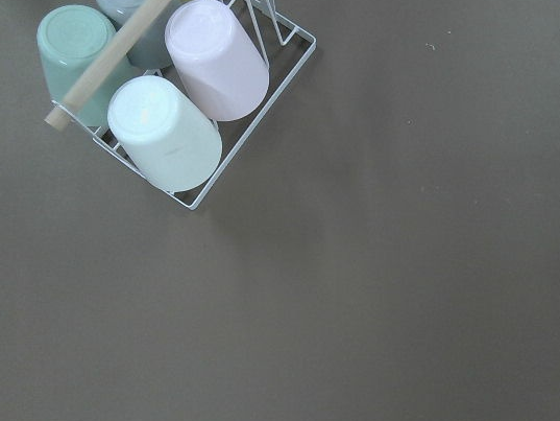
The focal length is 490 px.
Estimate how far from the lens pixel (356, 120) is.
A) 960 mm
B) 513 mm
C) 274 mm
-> B) 513 mm
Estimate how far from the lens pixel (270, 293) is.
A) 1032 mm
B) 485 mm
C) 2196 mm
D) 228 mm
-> B) 485 mm
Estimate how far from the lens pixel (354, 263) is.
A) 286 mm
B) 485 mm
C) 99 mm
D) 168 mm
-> B) 485 mm
